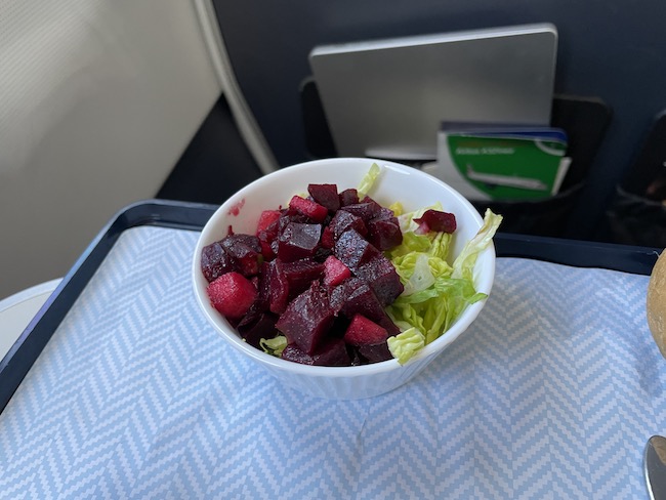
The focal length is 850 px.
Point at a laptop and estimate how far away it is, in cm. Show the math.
Location: (432, 87)
Opposite edges: (322, 103), (553, 67)
Size in pixels = √((553 - 322)² + (103 - 67)²) = 234 px
Physical size ≈ 28.0 cm
Distance = focal length · physical size / size in pixels = 850 · 28.0 / 234 = 101.7 cm
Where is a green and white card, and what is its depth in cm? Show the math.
Location: (502, 162)
Opposite edges: (424, 168), (569, 163)
Size in pixels = √((569 - 424)² + (168 - 163)²) = 145 px
Physical size ≈ 17.7 cm
Distance = focal length · physical size / size in pixels = 850 · 17.7 / 145 = 103.8 cm
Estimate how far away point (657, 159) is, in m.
1.01
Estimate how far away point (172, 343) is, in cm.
79.2
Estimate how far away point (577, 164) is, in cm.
106.0
